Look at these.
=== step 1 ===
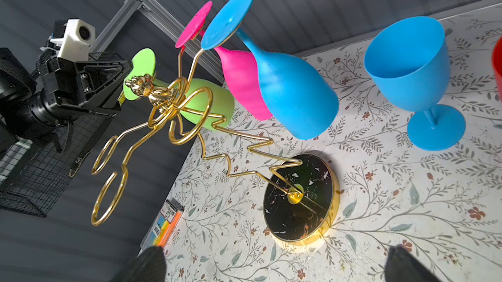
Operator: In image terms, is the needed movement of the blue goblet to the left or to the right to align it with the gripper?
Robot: left
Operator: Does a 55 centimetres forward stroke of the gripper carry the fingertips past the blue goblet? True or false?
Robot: True.
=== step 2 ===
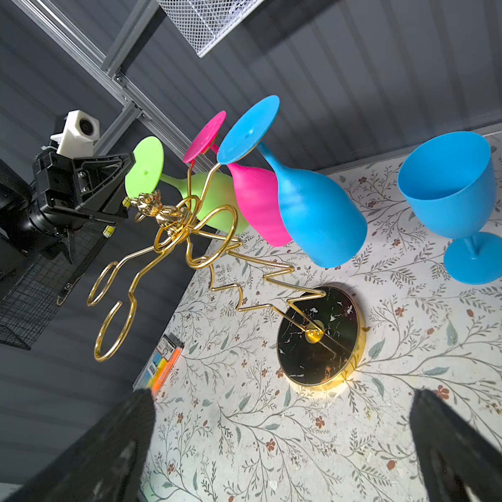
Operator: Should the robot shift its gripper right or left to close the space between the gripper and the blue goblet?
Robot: right
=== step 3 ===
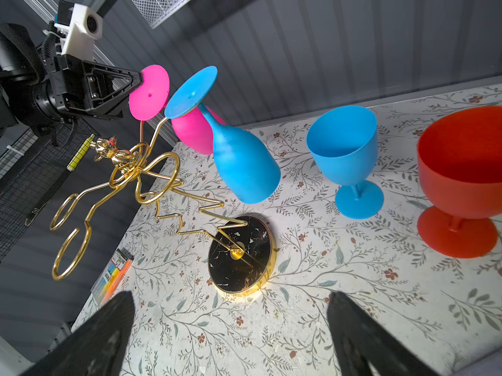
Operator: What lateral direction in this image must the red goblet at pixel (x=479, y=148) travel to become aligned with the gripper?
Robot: left
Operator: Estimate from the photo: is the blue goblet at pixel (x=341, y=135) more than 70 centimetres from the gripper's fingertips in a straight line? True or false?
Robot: False.
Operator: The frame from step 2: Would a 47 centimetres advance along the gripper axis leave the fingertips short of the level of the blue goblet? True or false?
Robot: False.
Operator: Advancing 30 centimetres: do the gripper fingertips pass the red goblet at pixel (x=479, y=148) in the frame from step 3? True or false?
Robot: True.
